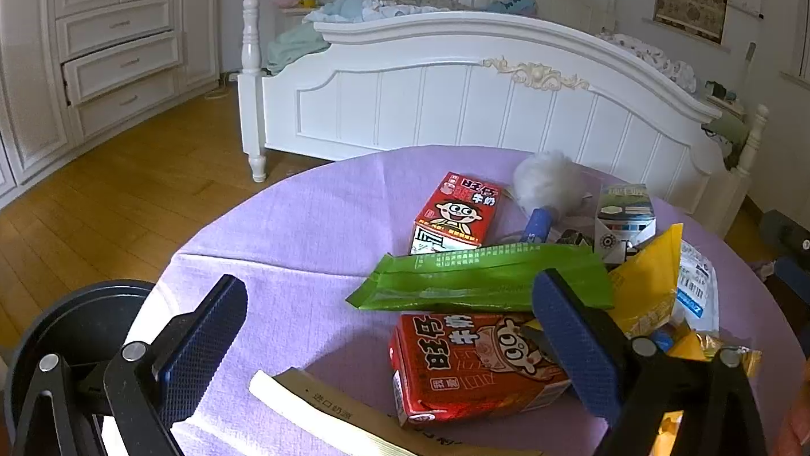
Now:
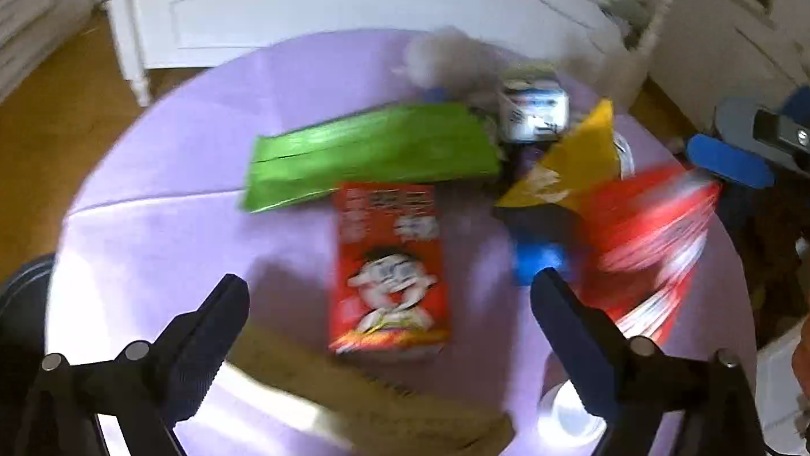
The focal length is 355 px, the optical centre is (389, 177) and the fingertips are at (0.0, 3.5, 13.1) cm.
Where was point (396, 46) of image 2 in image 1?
[506, 167]
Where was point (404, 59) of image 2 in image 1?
[512, 181]
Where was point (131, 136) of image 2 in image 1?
[244, 206]
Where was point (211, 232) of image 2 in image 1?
[312, 307]
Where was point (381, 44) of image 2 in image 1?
[492, 163]
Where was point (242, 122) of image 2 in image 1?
[354, 217]
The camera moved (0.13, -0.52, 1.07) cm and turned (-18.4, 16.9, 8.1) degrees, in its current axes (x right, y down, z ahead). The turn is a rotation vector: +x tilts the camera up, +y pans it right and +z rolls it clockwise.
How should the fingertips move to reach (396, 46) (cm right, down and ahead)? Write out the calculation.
Match in image 1: (506, 167)
Lens distortion: small
Without the rotation = (506, 167) rotated by (18.4, -16.9, -8.1) degrees = (390, 41)
Parallax in x = 390 − 396 = -6 px, too small to triangulate
Depth by eye ≈ 29.5 cm
Right of the camera ≈ 0.6 cm
Down from the camera ≈ -11.4 cm
From the fingertips = (right, down, depth) − fingertips = (0.6, -11.4, 29.5) − (0.0, 3.5, 13.1) = (0.6, -14.9, 16.4) cm
Between the fingers? no
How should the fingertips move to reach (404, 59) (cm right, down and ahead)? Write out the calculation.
Match in image 1: (512, 181)
Lens distortion: small
Without the rotation = (512, 181) rotated by (18.4, -16.9, -8.1) degrees = (397, 56)
Parallax in x = 397 − 404 = -7 px, too small to triangulate
Depth by eye ≈ 28.0 cm
Right of the camera ≈ 1.2 cm
Down from the camera ≈ -9.6 cm
From the fingertips = (right, down, depth) − fingertips = (1.2, -9.6, 28.0) − (0.0, 3.5, 13.1) = (1.2, -13.1, 14.9) cm
Between the fingers? no
